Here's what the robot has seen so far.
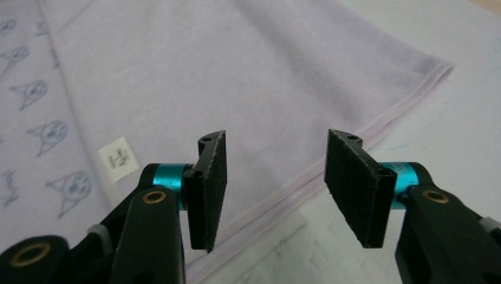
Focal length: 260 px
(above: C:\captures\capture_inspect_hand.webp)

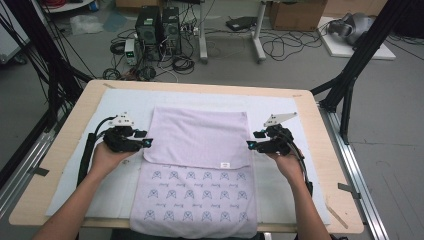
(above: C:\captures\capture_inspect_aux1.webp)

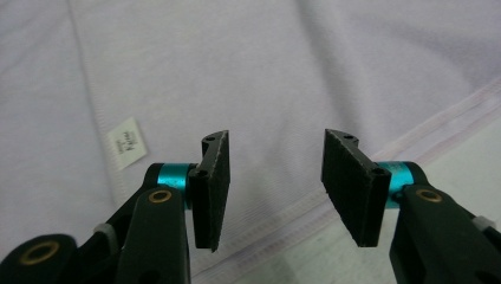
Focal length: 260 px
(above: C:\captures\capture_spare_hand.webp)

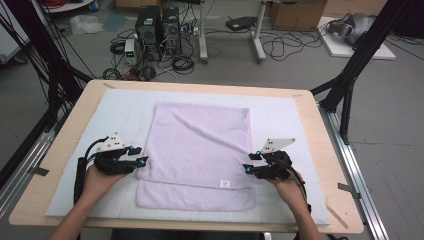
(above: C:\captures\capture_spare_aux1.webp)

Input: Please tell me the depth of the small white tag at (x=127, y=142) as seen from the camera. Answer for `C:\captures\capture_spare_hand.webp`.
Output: 0.156 m
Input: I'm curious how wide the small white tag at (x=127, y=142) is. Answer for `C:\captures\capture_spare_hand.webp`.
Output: 0.017 m
